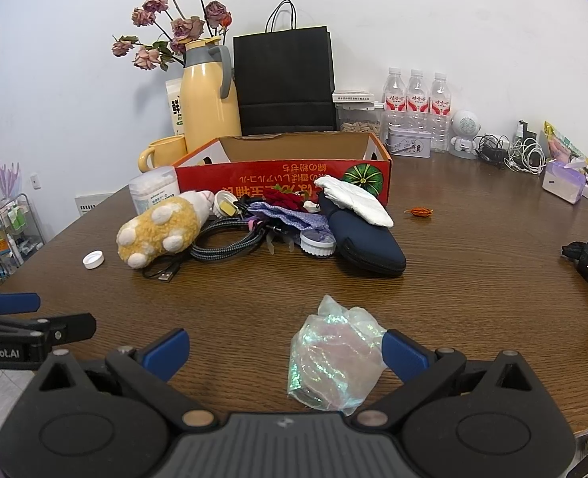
Measured from the camera, the point at x=473, y=230 is 34.8 centimetres away.
From where the picture was taken, the point at x=268, y=382 is about 18.4 centimetres away.
For the point at x=209, y=194 versus the point at x=184, y=226, closer to the camera is the point at x=184, y=226.
Depth-wise, the point at x=60, y=170 exceeds the point at x=405, y=28 by 49.1 centimetres.
By my estimate, the point at x=150, y=183 is 34.5 centimetres from the camera.
distance from the point at x=184, y=226 to the point at x=473, y=230 is roughly 35.9 centimetres
